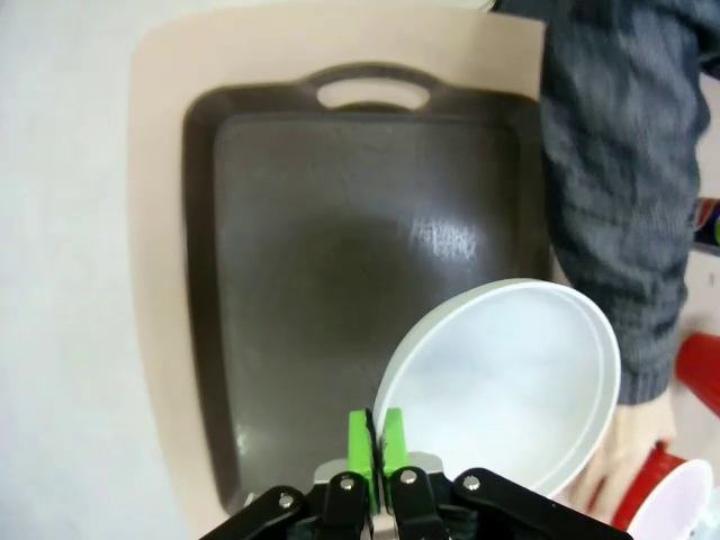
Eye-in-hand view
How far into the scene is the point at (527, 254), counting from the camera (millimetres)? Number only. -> 319
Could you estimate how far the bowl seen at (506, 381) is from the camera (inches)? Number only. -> 6.1
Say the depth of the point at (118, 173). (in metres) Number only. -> 1.063
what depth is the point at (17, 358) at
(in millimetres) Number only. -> 1149
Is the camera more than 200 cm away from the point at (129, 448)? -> nope
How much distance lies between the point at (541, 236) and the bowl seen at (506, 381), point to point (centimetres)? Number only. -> 19.7
